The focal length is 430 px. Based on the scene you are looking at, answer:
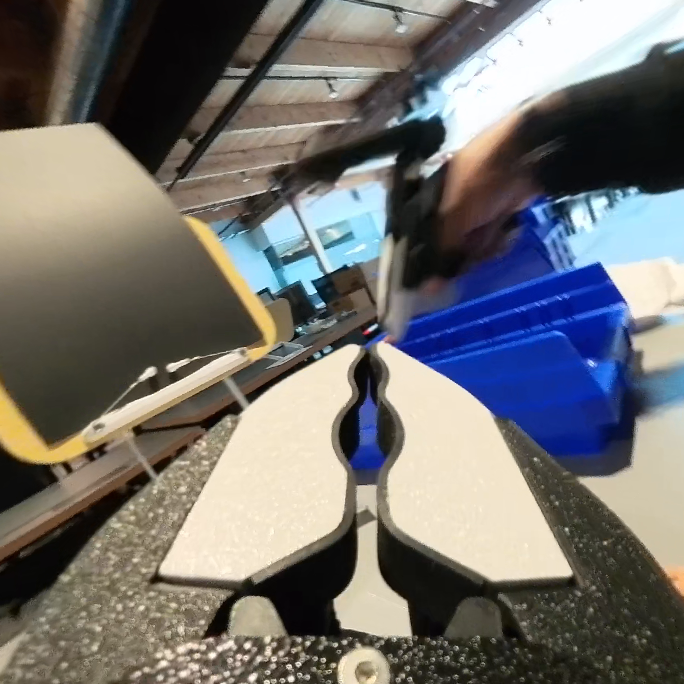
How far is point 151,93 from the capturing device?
10.818 feet

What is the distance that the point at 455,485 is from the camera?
7.4 centimetres

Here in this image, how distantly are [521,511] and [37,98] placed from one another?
5008 mm

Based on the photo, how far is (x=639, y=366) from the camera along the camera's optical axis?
395 mm

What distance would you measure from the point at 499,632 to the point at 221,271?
633 millimetres

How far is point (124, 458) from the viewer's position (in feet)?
5.794

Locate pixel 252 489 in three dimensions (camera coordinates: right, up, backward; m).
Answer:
(-0.016, -0.027, -0.076)

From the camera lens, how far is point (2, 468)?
8.088ft

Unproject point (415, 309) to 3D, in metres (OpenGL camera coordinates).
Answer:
(0.066, 0.024, -0.372)

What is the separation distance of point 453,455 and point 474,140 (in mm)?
328

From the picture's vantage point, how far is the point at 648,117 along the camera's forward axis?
0.986ft

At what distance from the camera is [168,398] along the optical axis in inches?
21.06

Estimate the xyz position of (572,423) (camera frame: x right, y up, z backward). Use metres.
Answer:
(0.167, -0.061, -0.291)

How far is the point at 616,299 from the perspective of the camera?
1.376 feet

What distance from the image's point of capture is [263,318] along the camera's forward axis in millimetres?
643
